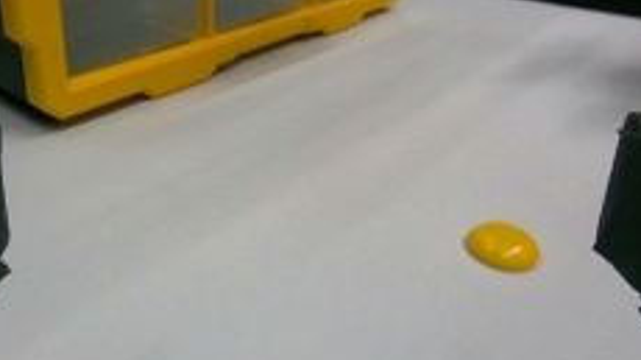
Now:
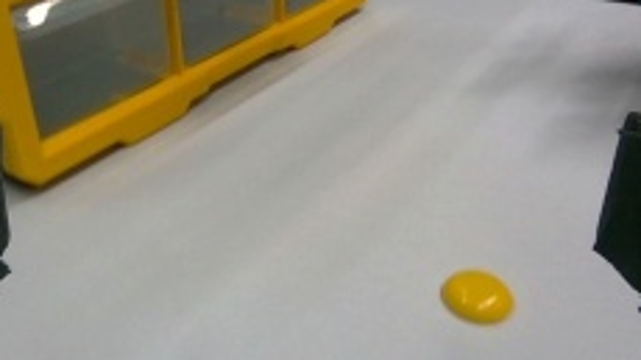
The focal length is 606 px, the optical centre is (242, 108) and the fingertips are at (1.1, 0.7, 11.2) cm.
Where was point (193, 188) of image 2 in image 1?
[214, 138]
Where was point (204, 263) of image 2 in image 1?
[221, 200]
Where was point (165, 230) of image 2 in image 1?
[183, 169]
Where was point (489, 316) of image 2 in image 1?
[514, 265]
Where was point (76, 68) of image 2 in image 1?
[105, 28]
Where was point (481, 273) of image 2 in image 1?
[508, 225]
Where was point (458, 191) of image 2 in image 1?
[484, 157]
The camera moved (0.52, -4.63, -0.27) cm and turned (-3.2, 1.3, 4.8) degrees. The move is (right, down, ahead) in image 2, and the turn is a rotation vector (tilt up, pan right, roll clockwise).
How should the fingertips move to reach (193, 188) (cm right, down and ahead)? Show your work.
Match in image 1: (214, 138)
Lens distortion: small
With the camera's turn undone = (214, 138) rotated by (3.2, -1.3, -4.8) degrees = (201, 107)
Parallax in y = 107 - 188 = -81 px
Pixels from centre = 107 - 108 = -1 px
Depth = (focal length * move down - pixels from centre * move ahead) / parallax = (606 * (-4.63) - (-1) * (-0.27)) / (-81) = (-2805.78 - 0.27) / (-81) = -2806.05 / (-81) = 34.6 cm
Right of the camera = (x - centre x) * depth / focal length = (193 - 242) * 34.6 / 606 = -2.8 cm
Down from the camera = (y - centre y) * depth / focal length = (188 - 108) * 34.6 / 606 = 4.6 cm
Offset = (right, down, depth) - fingertips = (-2.8, 4.6, 34.6) - (1.1, 0.7, 11.2) = (-3.9, 3.9, 23.4) cm
Between the fingers? no
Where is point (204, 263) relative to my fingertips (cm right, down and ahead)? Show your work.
Match in image 1: (221, 200)
Lens distortion: small
With the camera's turn undone = (221, 200) rotated by (3.2, -1.3, -4.8) degrees = (214, 168)
Parallax in y = 168 - 263 = -95 px
Pixels from centre = 168 - 108 = 60 px
Depth = (focal length * move down - pixels from centre * move ahead) / parallax = (606 * (-4.63) - 60 * (-0.27)) / (-95) = (-2805.78 - (-16.2)) / (-95) = -2789.58 / (-95) = 29.4 cm
Right of the camera = (x - centre x) * depth / focal length = (204 - 242) * 29.4 / 606 = -1.8 cm
Down from the camera = (y - centre y) * depth / focal length = (263 - 108) * 29.4 / 606 = 7.5 cm
Offset = (right, down, depth) - fingertips = (-1.8, 7.5, 29.4) - (1.1, 0.7, 11.2) = (-2.9, 6.8, 18.2) cm
Between the fingers? no
